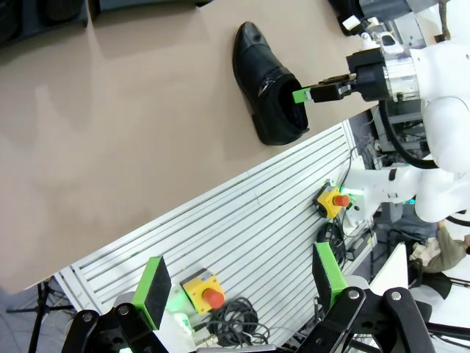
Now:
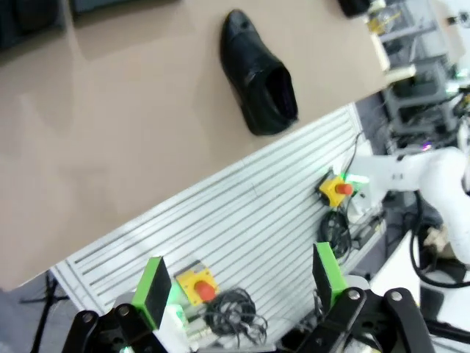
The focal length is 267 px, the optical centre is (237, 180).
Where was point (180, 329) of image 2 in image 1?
[188, 336]
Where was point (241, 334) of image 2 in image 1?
[244, 344]
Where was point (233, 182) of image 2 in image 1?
[238, 192]
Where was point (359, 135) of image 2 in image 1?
[352, 150]
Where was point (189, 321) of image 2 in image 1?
[196, 329]
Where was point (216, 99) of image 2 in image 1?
[230, 108]
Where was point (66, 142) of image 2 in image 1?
[85, 140]
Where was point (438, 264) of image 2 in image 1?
[423, 278]
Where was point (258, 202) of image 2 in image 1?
[260, 212]
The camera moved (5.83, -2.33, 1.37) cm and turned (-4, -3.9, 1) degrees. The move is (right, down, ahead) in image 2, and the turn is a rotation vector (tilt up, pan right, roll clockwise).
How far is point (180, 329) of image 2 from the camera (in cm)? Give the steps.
Same point in image 1: (188, 336)
Lens distortion: too large to triangulate
Estimated depth ≈ 50.0 cm
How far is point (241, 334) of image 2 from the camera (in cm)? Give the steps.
Same point in image 1: (244, 344)
Lens distortion: too large to triangulate
Estimated depth ≈ 68.0 cm
